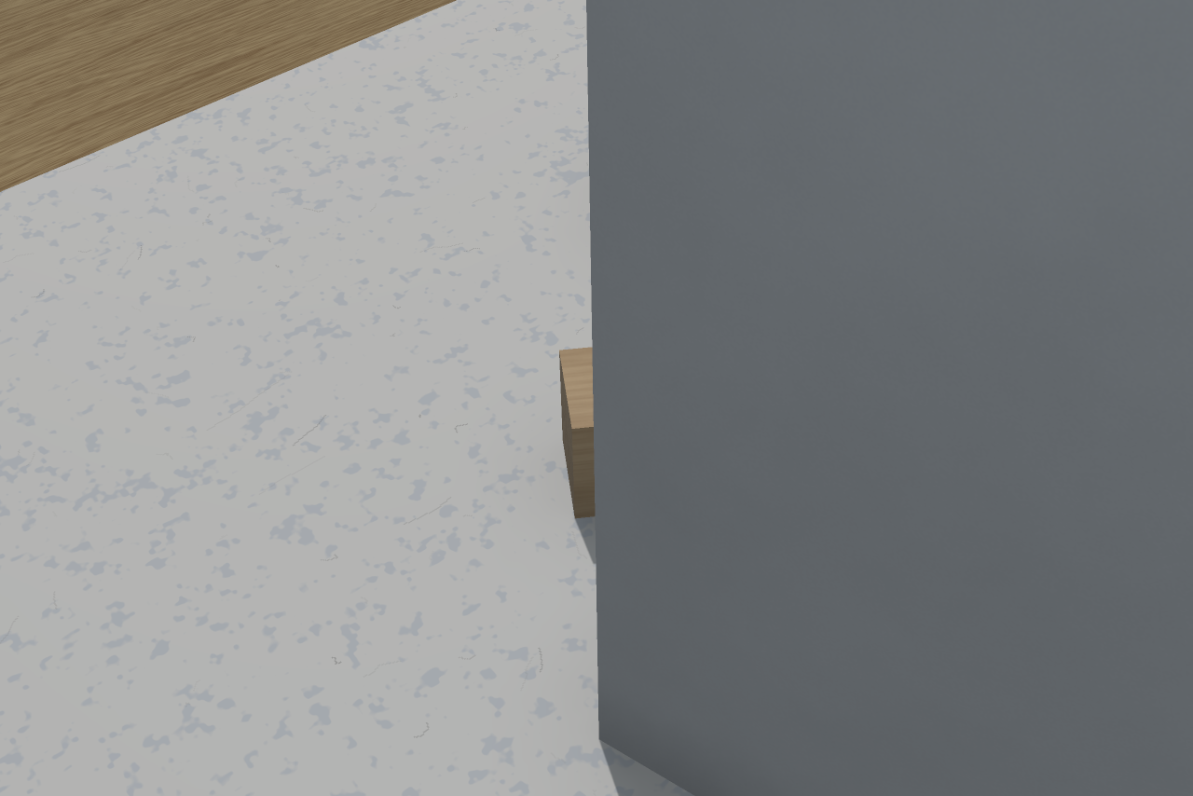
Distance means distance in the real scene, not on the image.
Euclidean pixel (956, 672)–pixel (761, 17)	6.3 inches.
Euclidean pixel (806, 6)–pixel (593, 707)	10.8 inches.
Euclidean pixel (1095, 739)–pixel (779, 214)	5.4 inches.
